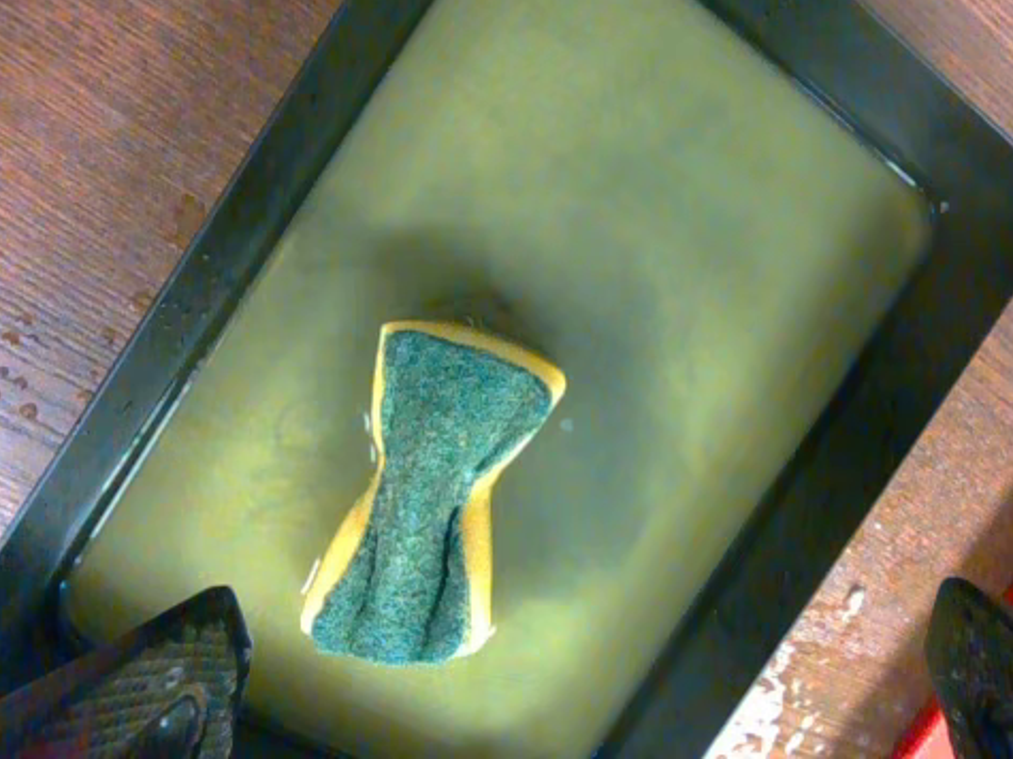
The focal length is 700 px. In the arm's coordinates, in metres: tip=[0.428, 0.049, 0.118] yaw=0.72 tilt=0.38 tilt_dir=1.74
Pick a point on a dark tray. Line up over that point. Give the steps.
Dark tray: at (862, 75)
Where the gripper would land: (515, 453)
Gap right in the picture ≈ 0.104 m
Gap up in the picture ≈ 0.107 m
Picture right, in the arm's axes = (cos(yaw), sin(yaw)) = (cos(0.72), sin(0.72)) = (0.752, 0.659)
Picture up, in the arm's axes = (-sin(yaw), cos(yaw)) = (-0.659, 0.752)
Move = gap right × picture right + gap up × picture up = 0.104 × (0.752, 0.659) + 0.107 × (-0.659, 0.752) = (0.008, 0.149) m
New position = tip + move = (0.428, 0.049) + (0.008, 0.149) = (0.436, 0.198) m
Distance to move = √(0.008² + 0.149²) = 0.149 m
Lined up before the move (within 0.02 m)? 0.149 ≥ 0.02, so no
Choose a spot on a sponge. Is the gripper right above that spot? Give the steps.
Sponge: at (465, 389)
Where the gripper would land: (515, 453)
Gap right in the picture ≈ -0.013 m
Gap up in the picture ≈ 0.018 m
Picture right, in the arm's axes = (cos(yaw), sin(yaw)) = (cos(0.72), sin(0.72)) = (0.752, 0.659)
Picture up, in the arm's axes = (-sin(yaw), cos(yaw)) = (-0.659, 0.752)
Move = gap right × picture right + gap up × picture up = -0.013 × (0.752, 0.659) + 0.018 × (-0.659, 0.752) = (-0.022, 0.005) m
New position = tip + move = (0.428, 0.049) + (-0.022, 0.005) = (0.406, 0.054) m
Distance to move = √((-0.022)² + 0.005²) = 0.023 m
Lined up (within 0.02 m)? 0.023 ≥ 0.02, so no
